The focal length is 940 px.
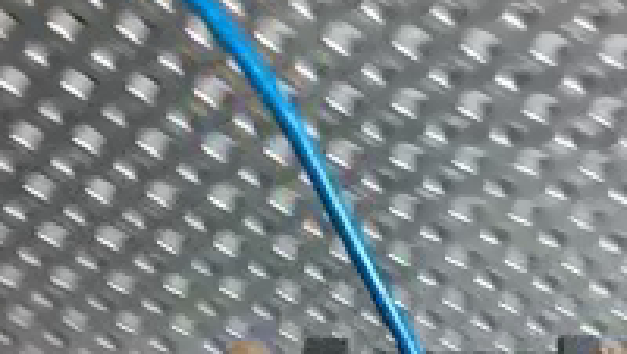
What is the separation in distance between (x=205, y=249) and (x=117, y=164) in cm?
4.1

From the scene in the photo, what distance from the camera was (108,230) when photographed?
0.335m

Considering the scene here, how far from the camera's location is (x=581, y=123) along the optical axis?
28.1cm

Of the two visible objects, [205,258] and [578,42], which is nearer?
[578,42]

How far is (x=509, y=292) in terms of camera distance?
0.322 meters

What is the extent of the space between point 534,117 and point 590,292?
0.074 m

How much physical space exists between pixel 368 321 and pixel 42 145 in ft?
0.405

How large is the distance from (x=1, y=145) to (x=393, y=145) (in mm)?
126

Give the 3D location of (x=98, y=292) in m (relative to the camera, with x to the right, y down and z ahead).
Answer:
(-0.076, 0.042, 0.351)

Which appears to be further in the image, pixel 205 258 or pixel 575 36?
pixel 205 258

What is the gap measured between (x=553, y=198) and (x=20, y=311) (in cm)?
20.1

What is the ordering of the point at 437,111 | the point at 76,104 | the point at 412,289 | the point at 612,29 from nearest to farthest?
the point at 612,29 < the point at 437,111 < the point at 76,104 < the point at 412,289

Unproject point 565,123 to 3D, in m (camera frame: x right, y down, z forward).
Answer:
(0.076, -0.017, 0.282)

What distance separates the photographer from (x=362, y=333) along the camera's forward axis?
0.344 meters

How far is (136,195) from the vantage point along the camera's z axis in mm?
324

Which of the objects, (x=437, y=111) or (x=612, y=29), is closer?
(x=612, y=29)

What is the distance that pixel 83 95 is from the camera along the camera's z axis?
1.001 feet

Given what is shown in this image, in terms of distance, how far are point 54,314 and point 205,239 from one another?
72mm

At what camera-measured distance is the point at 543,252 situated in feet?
1.017

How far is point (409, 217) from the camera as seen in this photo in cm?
31.1

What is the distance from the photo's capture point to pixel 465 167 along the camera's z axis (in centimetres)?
29.7

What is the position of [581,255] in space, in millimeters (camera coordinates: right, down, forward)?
(90, 26, 309)

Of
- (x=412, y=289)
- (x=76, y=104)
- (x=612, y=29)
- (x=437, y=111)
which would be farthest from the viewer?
(x=412, y=289)
